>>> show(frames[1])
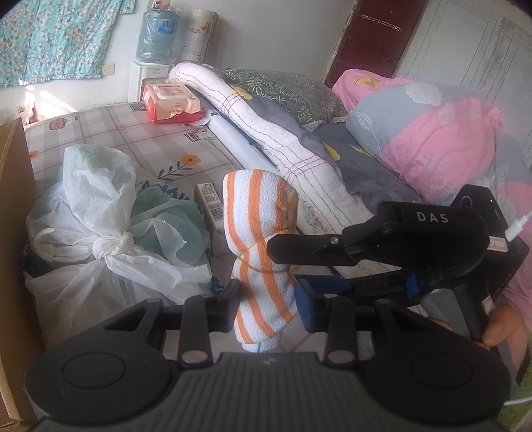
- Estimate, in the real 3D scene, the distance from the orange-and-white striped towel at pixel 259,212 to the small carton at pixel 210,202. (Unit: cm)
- The small carton at pixel 210,202 lies at a distance from the orange-and-white striped towel at pixel 259,212 of about 13.8 cm.
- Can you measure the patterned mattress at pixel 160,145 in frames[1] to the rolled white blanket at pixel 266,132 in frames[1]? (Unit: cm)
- Going straight from the patterned mattress at pixel 160,145 in frames[1] to the rolled white blanket at pixel 266,132 in frames[1] covers 20.3 cm.
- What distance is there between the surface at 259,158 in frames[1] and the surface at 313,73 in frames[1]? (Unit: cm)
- distance from the surface at 259,158 in frames[1] to the surface at 313,73 in frames[1] is roughly 268.9 cm
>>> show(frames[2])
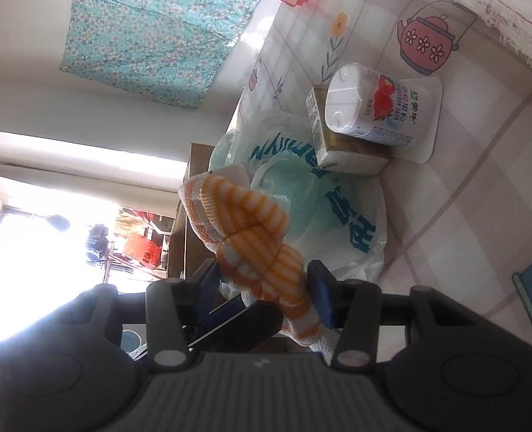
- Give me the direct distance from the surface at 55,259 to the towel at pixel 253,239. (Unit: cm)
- The surface at 55,259 and the towel at pixel 253,239 are 326.8 cm apart.
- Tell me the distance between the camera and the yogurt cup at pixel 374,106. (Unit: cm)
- From the viewpoint of this photo, the yogurt cup at pixel 374,106 is 17.2 cm away.
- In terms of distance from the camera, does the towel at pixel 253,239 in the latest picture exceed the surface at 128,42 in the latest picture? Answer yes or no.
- No
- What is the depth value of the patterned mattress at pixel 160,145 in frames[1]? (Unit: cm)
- The patterned mattress at pixel 160,145 in frames[1] lies at roughly 41.8 cm from the camera.
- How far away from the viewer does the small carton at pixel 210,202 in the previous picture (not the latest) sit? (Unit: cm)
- From where the picture was taken, the small carton at pixel 210,202 in the previous picture (not the latest) is about 27.5 cm away.
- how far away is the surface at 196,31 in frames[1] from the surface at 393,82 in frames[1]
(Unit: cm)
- Taking depth into account, the surface at 393,82 in frames[1] and the surface at 196,31 in frames[1] are 145.4 cm apart.
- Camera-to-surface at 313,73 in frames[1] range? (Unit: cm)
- The surface at 313,73 in frames[1] is at a depth of 248.1 cm.
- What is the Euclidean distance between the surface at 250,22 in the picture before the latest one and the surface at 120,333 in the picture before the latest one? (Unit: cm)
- The Euclidean distance from the surface at 250,22 in the picture before the latest one to the surface at 120,333 in the picture before the latest one measures 233.8 cm.
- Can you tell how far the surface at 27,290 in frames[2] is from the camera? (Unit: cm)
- The distance from the camera to the surface at 27,290 in frames[2] is 232.5 cm.
